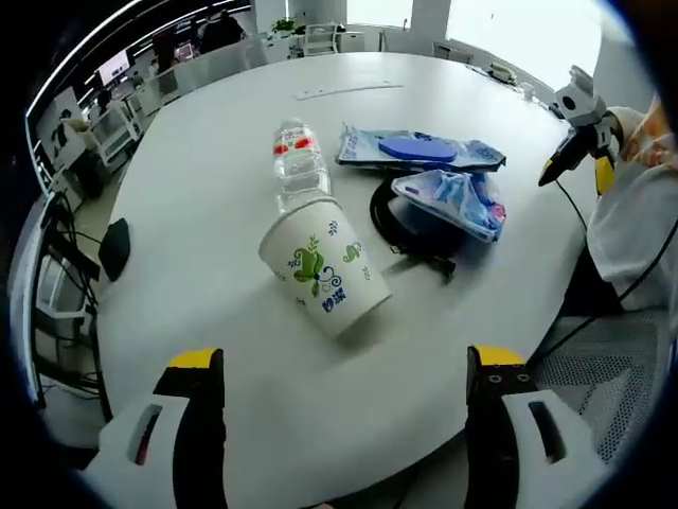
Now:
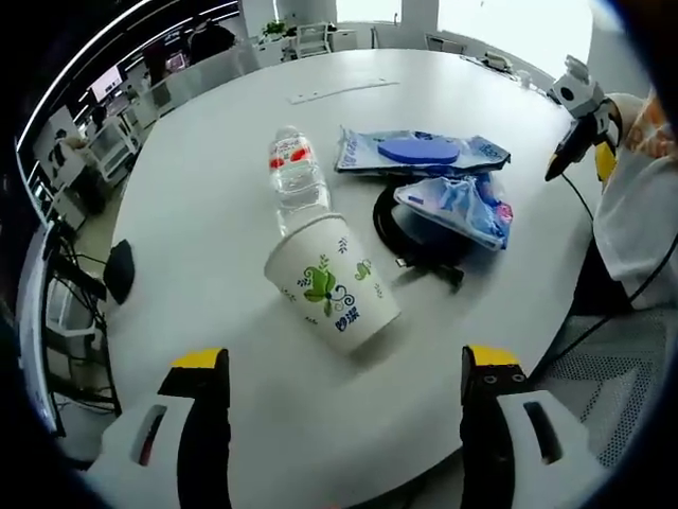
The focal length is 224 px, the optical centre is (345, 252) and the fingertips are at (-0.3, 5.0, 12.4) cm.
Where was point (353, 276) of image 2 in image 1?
[342, 257]
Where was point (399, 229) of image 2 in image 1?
[396, 220]
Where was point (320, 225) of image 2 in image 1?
[313, 207]
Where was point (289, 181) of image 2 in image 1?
[292, 167]
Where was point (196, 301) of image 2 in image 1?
[191, 281]
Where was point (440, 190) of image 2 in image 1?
[436, 182]
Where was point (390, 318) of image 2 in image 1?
[377, 301]
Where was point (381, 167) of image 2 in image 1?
[380, 160]
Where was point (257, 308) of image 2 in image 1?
[250, 288]
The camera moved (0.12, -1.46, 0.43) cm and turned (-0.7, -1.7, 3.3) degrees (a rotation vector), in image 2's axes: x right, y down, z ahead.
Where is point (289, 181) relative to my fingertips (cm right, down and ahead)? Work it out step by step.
In image 1: (292, 167)
Lens distortion: too large to triangulate
Depth by eye ≈ 18.9 cm
Right of the camera ≈ -4.9 cm
Down from the camera ≈ -6.3 cm
From the fingertips = (right, down, depth) - fingertips = (-4.9, -6.3, 18.9) - (-0.3, 5.0, 12.4) = (-4.6, -11.3, 6.5) cm
Would closing now pinch that exact spot? no
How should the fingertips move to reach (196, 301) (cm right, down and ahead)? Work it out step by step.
In image 1: (191, 281)
Lens distortion: too large to triangulate
Depth by eye ≈ 18.7 cm
Right of the camera ≈ -15.1 cm
Down from the camera ≈ 5.0 cm
From the fingertips = (right, down, depth) - fingertips = (-15.1, 5.0, 18.7) - (-0.3, 5.0, 12.4) = (-14.8, 0.0, 6.3) cm
Would closing now pinch that exact spot? no
